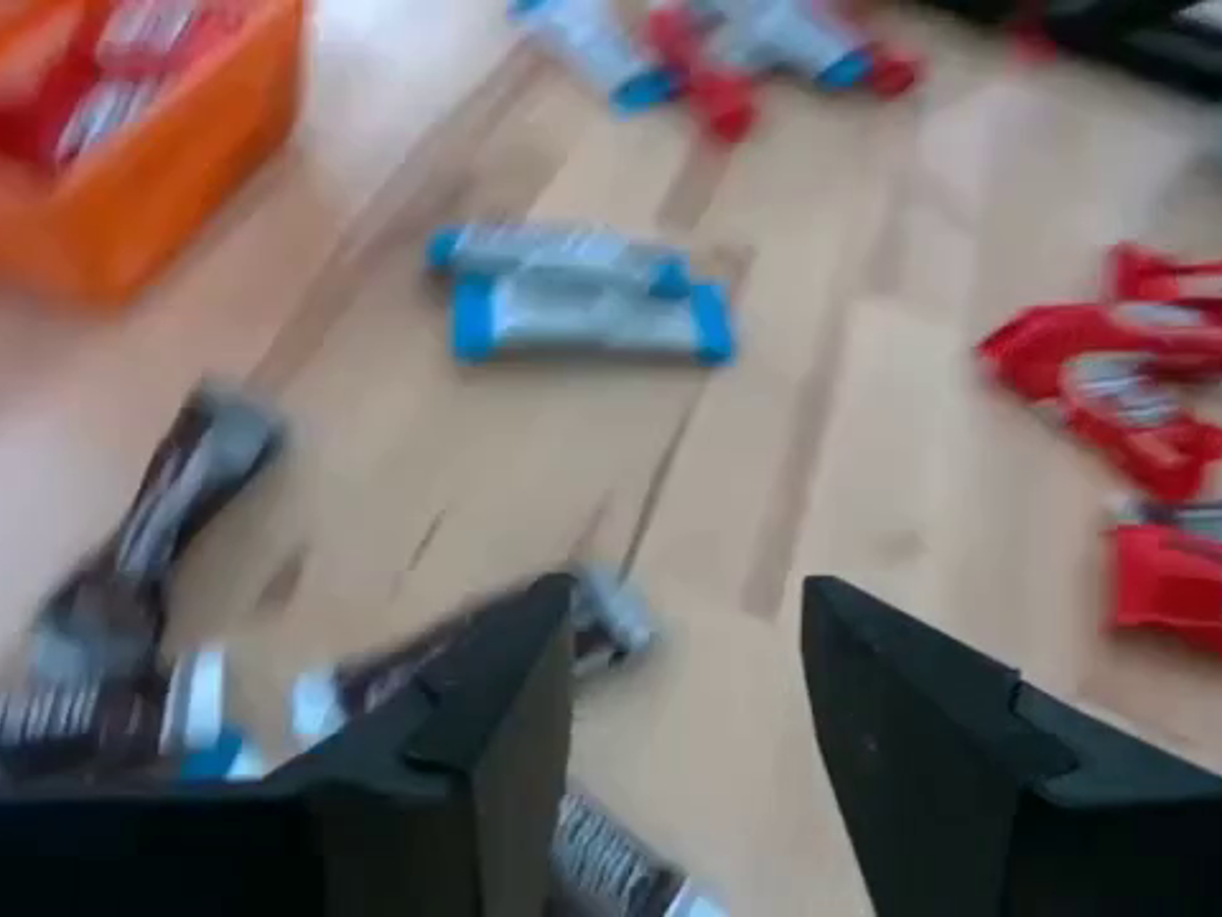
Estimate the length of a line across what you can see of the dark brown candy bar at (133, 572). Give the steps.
Real span ≈ 8.4 cm
Endpoints: (71, 681), (235, 397)
Span in pixels = √((235 - 71)² + (681 - 397)²) = 328 px
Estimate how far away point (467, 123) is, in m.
0.354
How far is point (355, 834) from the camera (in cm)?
3.8
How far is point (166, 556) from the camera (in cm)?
20.3
